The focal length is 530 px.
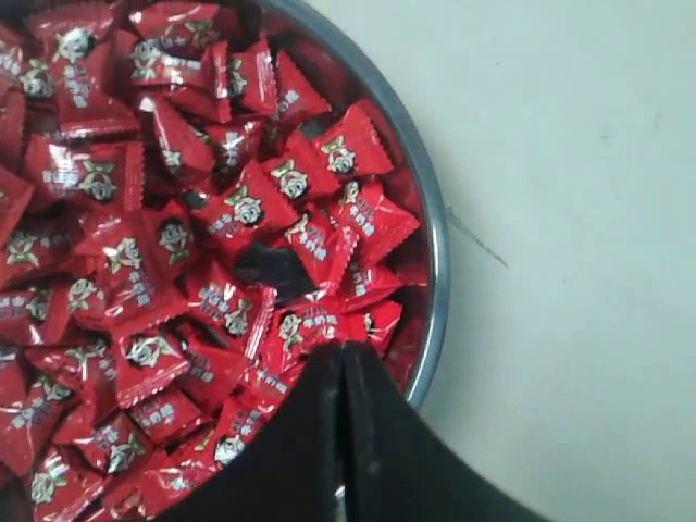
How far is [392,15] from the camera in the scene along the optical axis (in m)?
0.234

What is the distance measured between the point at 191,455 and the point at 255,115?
0.137 meters

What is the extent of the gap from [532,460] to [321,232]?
15.2 centimetres

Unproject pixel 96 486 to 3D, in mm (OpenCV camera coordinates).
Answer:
(-98, 98, 212)

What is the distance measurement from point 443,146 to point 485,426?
132 mm

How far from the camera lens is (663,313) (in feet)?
0.850

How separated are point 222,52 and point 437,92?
9.5cm

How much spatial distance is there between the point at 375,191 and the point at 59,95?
12.0 cm

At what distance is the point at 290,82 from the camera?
21.3 cm

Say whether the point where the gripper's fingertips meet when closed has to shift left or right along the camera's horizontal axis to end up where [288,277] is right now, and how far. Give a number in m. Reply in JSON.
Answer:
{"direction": "left", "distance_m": 0.024}

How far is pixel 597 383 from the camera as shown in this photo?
258mm

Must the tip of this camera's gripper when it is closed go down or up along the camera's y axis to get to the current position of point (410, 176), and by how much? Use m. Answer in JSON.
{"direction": "up", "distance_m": 0.055}

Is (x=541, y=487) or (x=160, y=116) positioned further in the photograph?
(x=541, y=487)

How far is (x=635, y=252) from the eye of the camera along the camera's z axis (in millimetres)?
255

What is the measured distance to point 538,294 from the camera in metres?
0.251

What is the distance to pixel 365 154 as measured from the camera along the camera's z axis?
0.212 m

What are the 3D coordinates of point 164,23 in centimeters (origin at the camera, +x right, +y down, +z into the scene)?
(-6.6, -7.8, 19.6)

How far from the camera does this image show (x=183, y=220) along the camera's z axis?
0.683 ft

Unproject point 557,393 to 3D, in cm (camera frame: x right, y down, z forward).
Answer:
(10.0, 7.4, 25.6)

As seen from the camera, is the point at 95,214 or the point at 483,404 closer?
the point at 95,214

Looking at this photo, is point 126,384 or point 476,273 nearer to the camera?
point 126,384

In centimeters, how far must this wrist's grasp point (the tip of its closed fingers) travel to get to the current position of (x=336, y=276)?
9.5

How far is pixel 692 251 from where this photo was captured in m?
0.258

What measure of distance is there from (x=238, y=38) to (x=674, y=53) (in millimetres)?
197

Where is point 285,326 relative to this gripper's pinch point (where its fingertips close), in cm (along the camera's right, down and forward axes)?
(-2.5, 0.6, 10.5)
